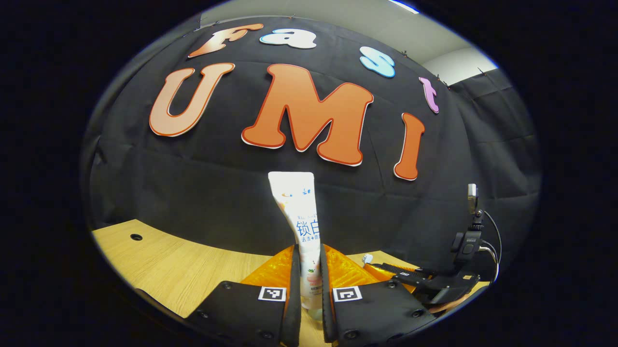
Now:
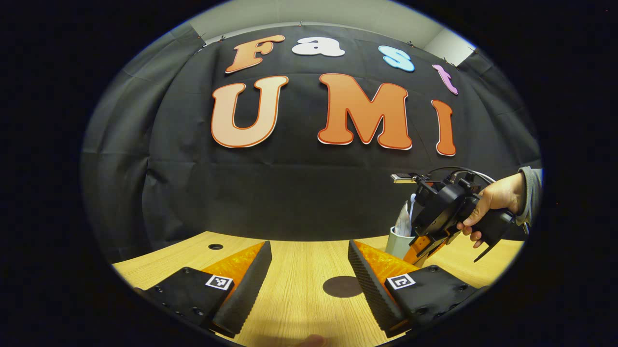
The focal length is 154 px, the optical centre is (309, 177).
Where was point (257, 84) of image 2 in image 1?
[204, 69]
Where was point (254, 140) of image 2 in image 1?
[178, 130]
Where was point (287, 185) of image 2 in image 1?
[200, 186]
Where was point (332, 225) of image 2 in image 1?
[247, 239]
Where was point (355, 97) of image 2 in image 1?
[302, 93]
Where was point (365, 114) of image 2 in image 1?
[308, 115]
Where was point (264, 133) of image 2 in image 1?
[188, 124]
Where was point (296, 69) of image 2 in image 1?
[250, 57]
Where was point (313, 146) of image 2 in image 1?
[237, 146]
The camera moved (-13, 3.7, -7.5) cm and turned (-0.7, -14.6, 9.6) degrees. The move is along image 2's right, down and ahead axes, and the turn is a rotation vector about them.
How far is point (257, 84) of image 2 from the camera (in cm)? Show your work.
Same point in image 1: (204, 69)
Lens distortion: too large to triangulate
Depth by eye: about 45.1 cm
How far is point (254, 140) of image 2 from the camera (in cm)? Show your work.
Same point in image 1: (178, 130)
Lens distortion: too large to triangulate
Depth by eye: about 47.2 cm
